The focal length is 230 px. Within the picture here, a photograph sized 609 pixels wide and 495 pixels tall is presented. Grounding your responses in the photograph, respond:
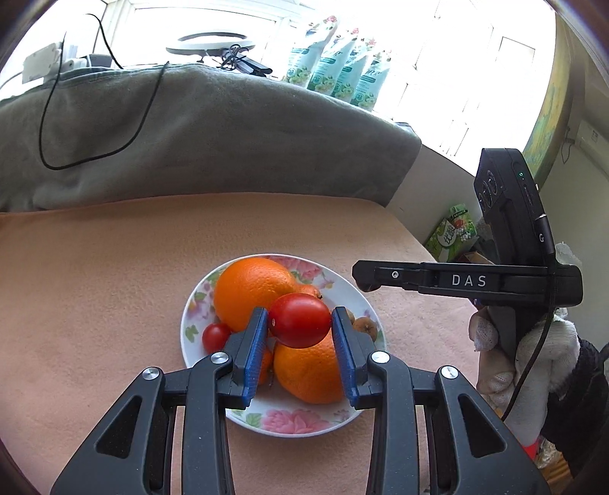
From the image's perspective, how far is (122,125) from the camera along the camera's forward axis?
7.36 inches

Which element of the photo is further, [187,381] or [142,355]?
[142,355]

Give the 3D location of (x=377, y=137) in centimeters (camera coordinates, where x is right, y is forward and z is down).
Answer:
(13.9, 37.1, -20.9)

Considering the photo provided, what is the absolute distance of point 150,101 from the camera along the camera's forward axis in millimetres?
187

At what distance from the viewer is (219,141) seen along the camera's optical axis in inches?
10.26

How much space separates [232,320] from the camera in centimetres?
15.7

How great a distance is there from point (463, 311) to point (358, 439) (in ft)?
0.94

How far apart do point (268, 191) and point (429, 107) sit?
1485 mm

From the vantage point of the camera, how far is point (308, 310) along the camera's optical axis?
0.375 ft

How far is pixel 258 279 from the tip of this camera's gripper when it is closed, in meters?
0.04

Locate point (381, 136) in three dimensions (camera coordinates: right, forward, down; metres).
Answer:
(0.148, 0.371, -0.213)

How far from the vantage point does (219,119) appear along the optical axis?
0.787ft

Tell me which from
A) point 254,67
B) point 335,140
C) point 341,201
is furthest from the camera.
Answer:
point 341,201

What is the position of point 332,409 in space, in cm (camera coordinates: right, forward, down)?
(2.4, 14.6, 11.8)

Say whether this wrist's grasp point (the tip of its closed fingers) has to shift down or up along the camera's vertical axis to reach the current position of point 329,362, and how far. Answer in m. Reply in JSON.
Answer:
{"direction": "down", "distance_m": 0.035}

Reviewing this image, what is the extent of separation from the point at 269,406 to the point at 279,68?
0.64 meters

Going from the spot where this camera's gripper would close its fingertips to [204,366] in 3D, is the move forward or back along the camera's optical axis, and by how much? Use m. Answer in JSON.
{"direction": "back", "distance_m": 0.059}

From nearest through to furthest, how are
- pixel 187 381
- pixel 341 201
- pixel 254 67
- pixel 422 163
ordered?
pixel 187 381 → pixel 254 67 → pixel 341 201 → pixel 422 163

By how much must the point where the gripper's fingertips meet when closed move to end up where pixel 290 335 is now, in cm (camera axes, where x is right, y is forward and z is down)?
(-0.4, -1.9, 0.6)

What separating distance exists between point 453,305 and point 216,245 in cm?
37.2

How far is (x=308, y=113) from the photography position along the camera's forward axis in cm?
29.2

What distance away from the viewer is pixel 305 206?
15.27 inches

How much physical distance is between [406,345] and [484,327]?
0.12m

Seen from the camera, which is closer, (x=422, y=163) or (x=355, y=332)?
(x=355, y=332)

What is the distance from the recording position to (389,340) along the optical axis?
23.9cm

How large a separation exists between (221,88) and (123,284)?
0.25 m

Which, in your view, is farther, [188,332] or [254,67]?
[254,67]
